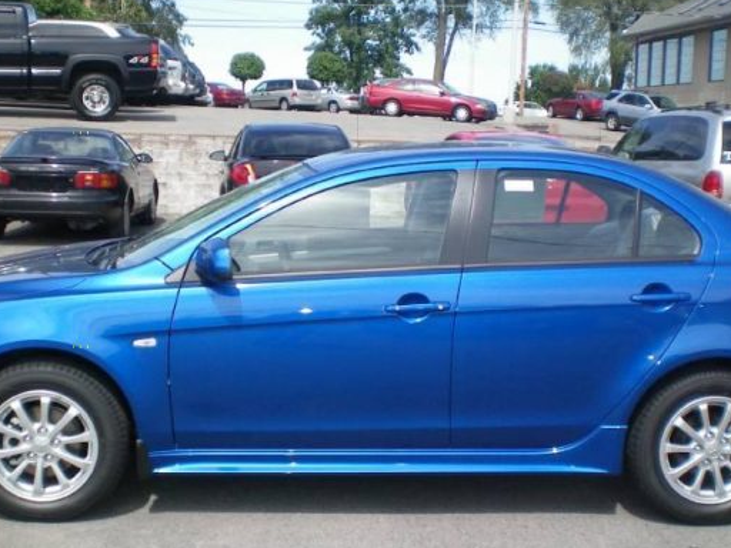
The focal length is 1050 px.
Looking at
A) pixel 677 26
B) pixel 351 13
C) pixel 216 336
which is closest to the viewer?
pixel 216 336

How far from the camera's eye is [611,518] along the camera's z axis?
4.93 metres

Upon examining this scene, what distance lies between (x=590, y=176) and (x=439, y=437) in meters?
1.43

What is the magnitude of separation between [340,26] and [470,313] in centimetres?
6862

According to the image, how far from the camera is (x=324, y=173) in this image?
4.92 meters

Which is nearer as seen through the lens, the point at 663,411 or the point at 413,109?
the point at 663,411

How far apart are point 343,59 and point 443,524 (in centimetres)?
6796

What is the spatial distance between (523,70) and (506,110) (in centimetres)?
1561

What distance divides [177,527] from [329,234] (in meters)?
1.49

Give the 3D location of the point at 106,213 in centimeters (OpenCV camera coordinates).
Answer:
(-308, -72, 1246)

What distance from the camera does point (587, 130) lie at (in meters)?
37.1

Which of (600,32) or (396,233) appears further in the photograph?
(600,32)

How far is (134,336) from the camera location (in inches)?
181

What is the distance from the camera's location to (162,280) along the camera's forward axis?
4.68 meters

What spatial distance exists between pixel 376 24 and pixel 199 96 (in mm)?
39755

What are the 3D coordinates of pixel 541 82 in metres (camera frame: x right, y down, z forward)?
(12.67, -13.81, 75.53)

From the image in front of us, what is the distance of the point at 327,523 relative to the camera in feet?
15.7

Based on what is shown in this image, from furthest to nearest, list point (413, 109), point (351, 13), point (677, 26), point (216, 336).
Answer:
point (351, 13)
point (677, 26)
point (413, 109)
point (216, 336)

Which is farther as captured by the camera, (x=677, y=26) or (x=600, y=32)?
(x=600, y=32)

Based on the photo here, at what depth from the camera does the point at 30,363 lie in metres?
4.66

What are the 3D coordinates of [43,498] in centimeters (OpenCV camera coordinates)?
(-145, 101, 471)

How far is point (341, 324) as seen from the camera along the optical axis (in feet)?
15.2

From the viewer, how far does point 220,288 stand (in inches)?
183
